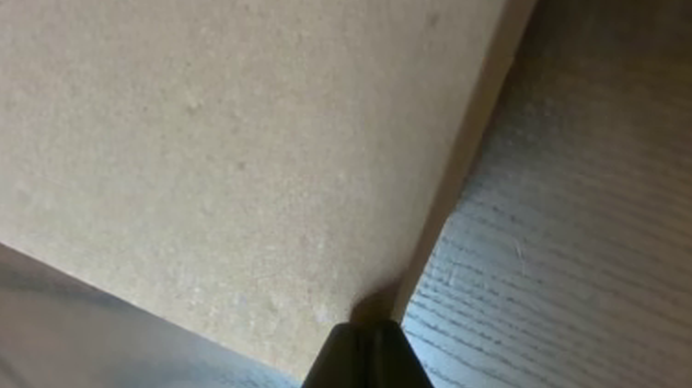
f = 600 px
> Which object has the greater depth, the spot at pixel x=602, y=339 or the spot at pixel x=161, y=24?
The spot at pixel x=602, y=339
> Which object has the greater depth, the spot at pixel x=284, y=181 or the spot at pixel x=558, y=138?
The spot at pixel x=558, y=138
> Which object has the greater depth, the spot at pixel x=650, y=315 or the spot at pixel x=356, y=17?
The spot at pixel x=650, y=315
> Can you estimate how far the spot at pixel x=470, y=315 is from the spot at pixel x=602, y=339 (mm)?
41 mm
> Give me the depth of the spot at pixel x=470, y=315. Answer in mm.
199 mm
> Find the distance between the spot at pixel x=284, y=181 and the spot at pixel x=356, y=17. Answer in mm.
28 mm
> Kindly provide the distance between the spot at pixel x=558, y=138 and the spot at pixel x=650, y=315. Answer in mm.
61 mm
